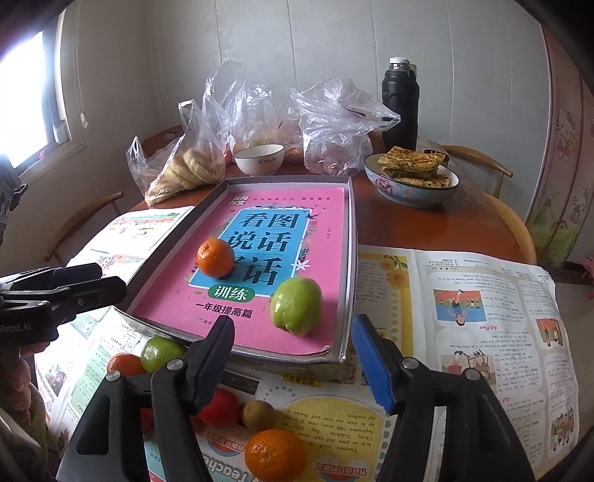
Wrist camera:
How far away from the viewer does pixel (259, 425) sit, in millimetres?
120
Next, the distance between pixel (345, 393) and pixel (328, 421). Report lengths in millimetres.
26
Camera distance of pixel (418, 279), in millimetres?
223
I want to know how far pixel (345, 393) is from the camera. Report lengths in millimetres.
146
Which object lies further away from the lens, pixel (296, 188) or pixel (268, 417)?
pixel (296, 188)
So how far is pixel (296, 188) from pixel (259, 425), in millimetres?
348
